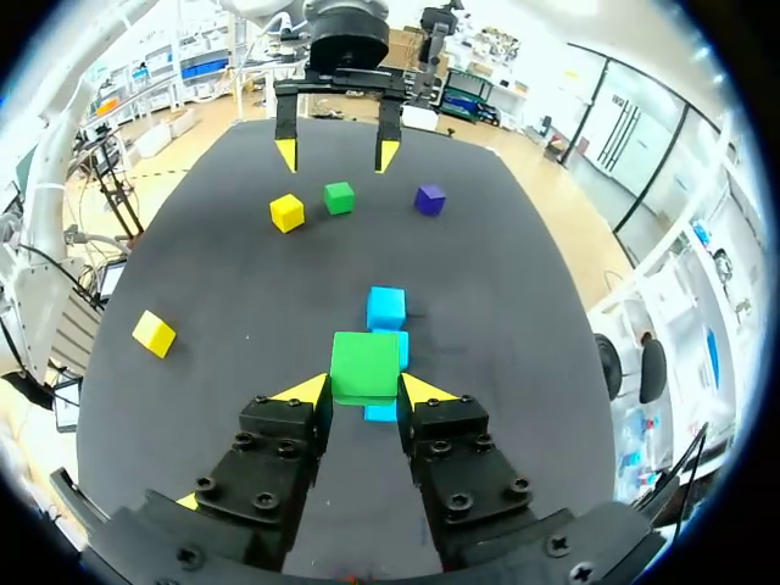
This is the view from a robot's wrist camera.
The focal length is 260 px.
| the purple cube near column 428, row 199 width | 0.041 m |
| depth of the purple cube near column 428, row 199 | 0.335 m |
